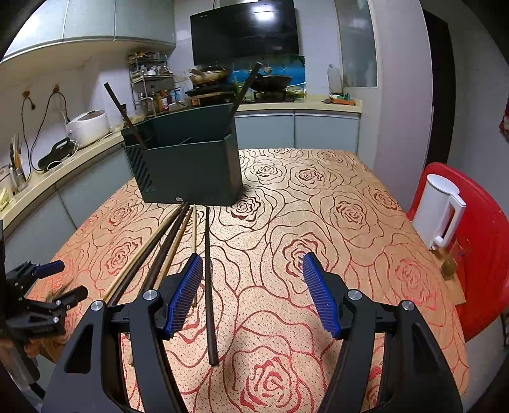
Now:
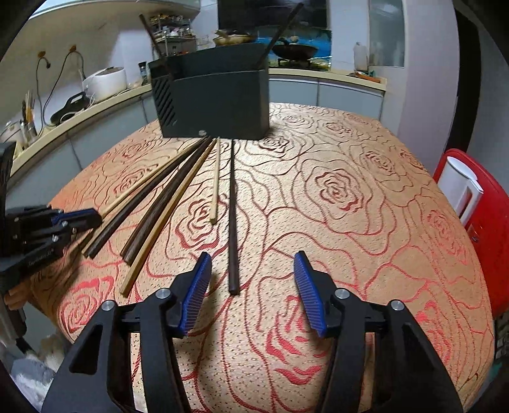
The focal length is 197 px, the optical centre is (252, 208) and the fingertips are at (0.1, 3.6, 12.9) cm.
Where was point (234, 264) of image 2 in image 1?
[212, 341]
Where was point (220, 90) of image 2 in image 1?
[190, 160]
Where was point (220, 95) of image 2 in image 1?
[191, 165]
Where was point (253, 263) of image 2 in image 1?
[227, 340]
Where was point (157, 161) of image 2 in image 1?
[141, 233]
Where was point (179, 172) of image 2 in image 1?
[161, 249]
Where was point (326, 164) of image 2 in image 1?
[294, 230]
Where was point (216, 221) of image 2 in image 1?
[196, 304]
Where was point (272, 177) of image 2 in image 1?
[242, 253]
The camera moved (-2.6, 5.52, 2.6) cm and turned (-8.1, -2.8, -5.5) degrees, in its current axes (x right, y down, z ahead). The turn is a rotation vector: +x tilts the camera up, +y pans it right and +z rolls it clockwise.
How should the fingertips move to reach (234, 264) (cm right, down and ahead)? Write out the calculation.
In image 1: (212, 341)
Lens distortion: too large to triangulate
Estimated depth ≈ 13.3 cm
Right of the camera = (x − centre x) × depth ÷ focal length = (234 − 252) × 13.3 ÷ 197 = -1.2 cm
Down from the camera = (y − centre y) × depth ÷ focal length = (264 − 208) × 13.3 ÷ 197 = 3.8 cm
Offset = (right, down, depth) − fingertips = (-1.2, 3.8, 13.3) − (0.1, 3.6, 12.9) = (-1.3, 0.2, 0.4) cm
Between the fingers? yes
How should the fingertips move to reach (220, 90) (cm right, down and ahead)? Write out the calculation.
In image 1: (190, 160)
Lens distortion: too large to triangulate
Estimated depth ≈ 25.6 cm
Right of the camera ≈ -4.9 cm
Down from the camera ≈ -18.0 cm
Offset = (right, down, depth) − fingertips = (-4.9, -18.0, 25.6) − (0.1, 3.6, 12.9) = (-5.0, -21.6, 12.7) cm
Between the fingers? no
